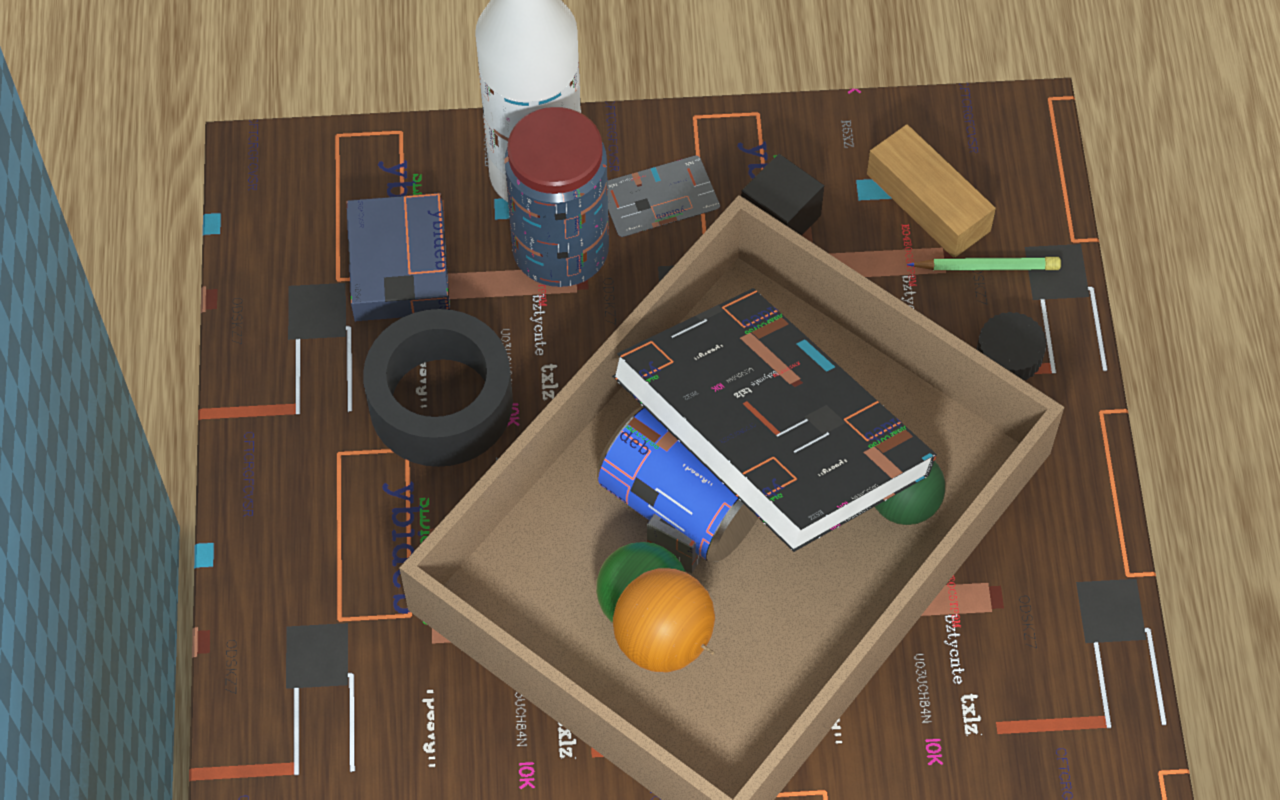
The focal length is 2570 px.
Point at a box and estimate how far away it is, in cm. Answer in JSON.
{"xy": [397, 256], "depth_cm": 200.6}
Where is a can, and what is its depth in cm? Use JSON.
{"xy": [672, 486], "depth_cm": 186.2}
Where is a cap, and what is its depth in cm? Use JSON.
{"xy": [1013, 343], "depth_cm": 197.6}
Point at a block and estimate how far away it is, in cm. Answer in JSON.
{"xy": [930, 191], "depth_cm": 202.7}
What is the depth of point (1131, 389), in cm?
286.1
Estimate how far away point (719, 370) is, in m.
1.880
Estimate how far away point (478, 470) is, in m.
1.949
